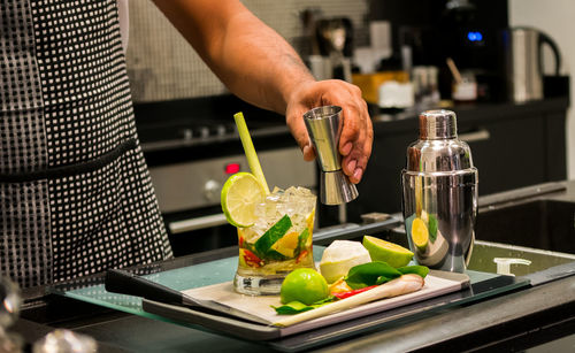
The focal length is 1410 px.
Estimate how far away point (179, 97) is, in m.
4.151
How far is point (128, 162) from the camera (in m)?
2.140
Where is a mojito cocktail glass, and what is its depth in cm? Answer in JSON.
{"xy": [276, 242], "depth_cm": 161.2}
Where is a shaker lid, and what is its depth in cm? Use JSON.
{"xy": [438, 145], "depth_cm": 168.3}
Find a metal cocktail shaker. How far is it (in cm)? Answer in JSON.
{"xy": [439, 194], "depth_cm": 168.3}
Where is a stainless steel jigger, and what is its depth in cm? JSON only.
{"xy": [329, 154], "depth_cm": 170.2}
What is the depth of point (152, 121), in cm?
407.0
